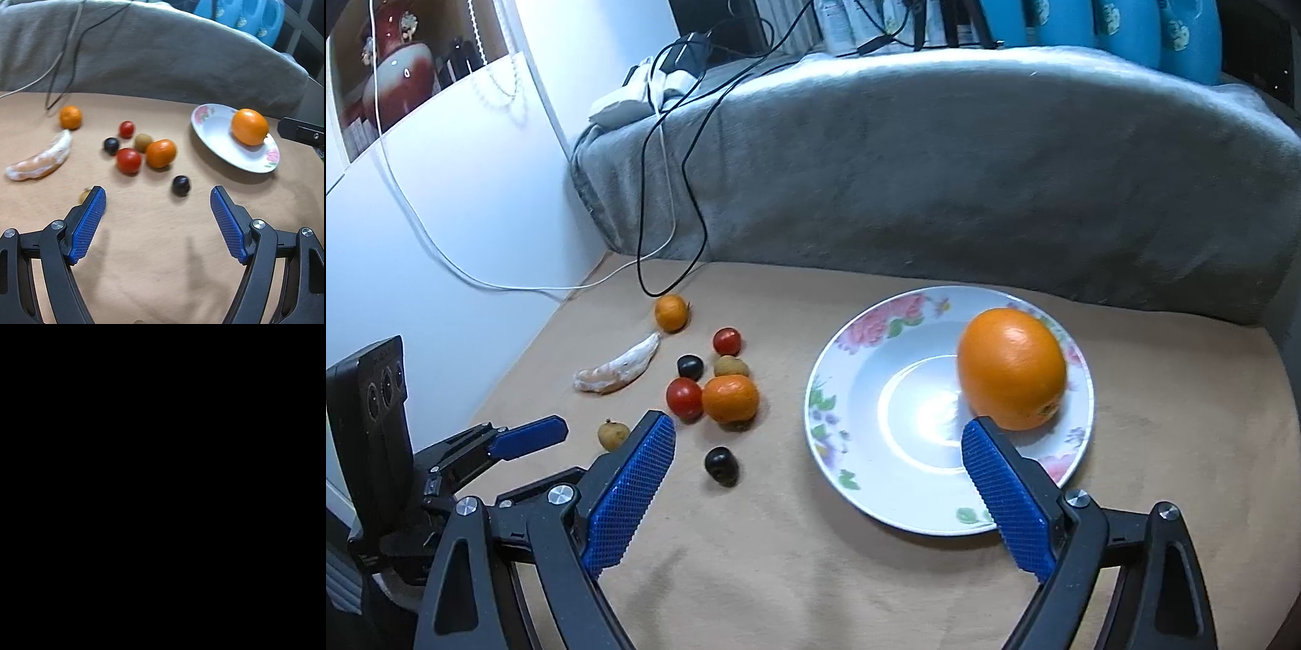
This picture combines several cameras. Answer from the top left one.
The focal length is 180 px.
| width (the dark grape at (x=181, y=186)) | 2.4 centimetres |
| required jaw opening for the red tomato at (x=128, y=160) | 3.1 centimetres |
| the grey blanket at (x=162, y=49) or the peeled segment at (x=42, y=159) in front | The peeled segment |
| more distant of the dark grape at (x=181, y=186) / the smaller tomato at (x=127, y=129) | The smaller tomato |
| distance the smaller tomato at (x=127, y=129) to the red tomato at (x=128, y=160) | 6.4 centimetres |
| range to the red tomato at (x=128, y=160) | 20.8 centimetres |
